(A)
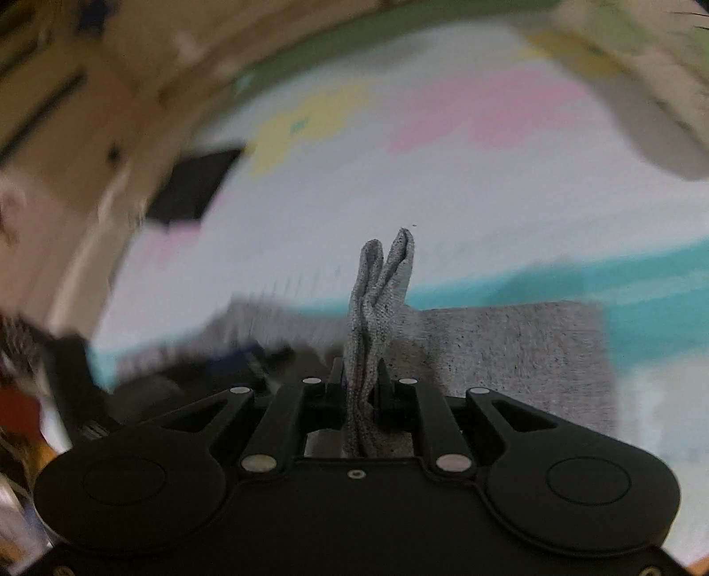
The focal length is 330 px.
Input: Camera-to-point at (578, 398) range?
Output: Approximately 19.8 centimeters
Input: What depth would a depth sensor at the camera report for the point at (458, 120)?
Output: Approximately 40.2 centimeters
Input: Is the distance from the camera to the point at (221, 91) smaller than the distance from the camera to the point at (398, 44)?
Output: No
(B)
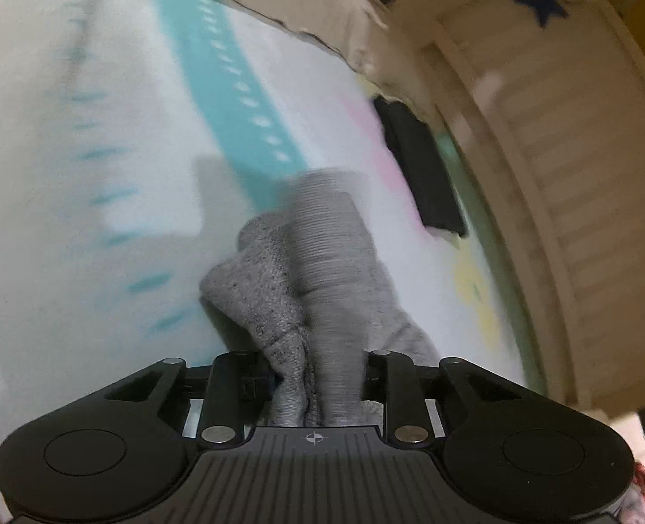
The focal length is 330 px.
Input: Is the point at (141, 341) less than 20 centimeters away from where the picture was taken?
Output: Yes
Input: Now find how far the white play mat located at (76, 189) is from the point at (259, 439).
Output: Approximately 12.4 centimeters
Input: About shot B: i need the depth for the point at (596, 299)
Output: Approximately 102.4 centimeters
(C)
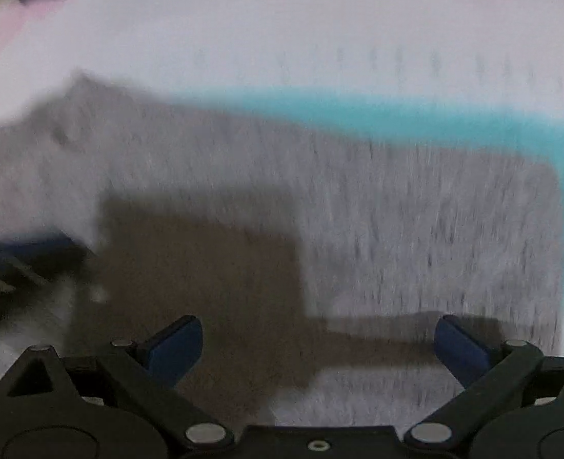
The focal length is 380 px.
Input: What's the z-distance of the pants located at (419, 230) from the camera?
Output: Approximately 14.7 centimeters
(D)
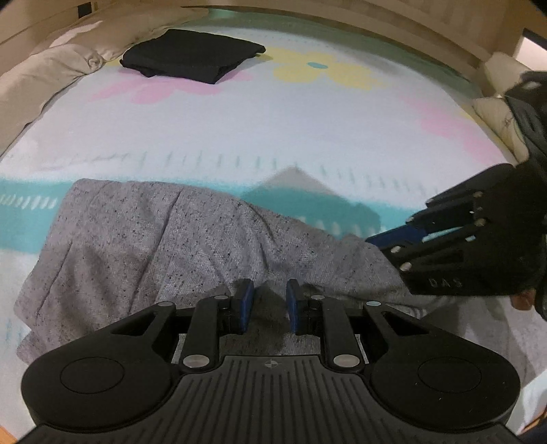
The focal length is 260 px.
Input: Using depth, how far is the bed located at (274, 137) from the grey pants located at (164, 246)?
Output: Approximately 21.1 centimeters
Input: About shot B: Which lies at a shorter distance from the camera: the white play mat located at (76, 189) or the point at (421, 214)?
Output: The white play mat located at (76, 189)
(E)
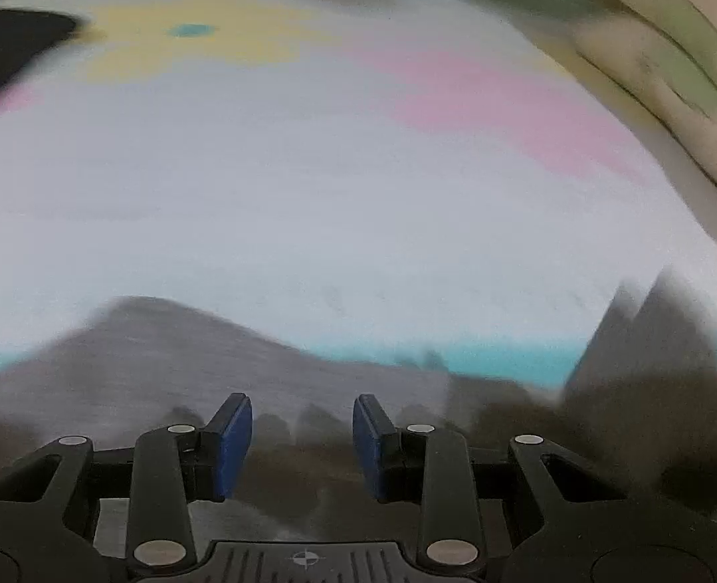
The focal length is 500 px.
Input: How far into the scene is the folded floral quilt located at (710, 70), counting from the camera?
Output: Approximately 48.2 centimeters
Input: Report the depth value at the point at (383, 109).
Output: Approximately 41.3 centimeters
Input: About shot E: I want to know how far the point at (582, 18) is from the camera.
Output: Approximately 89.0 centimeters
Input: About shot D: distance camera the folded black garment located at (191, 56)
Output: Approximately 39.0 centimeters
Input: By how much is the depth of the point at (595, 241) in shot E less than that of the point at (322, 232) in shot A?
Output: 5.8 centimeters
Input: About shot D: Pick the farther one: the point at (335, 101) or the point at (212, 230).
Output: The point at (335, 101)
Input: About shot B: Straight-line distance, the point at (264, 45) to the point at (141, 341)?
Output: Approximately 33.8 centimeters
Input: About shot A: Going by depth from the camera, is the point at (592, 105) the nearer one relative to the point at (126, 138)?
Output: Yes
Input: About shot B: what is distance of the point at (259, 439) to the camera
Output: Approximately 6.0 centimeters
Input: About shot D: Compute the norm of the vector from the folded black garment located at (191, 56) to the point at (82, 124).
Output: Approximately 24.4 centimeters
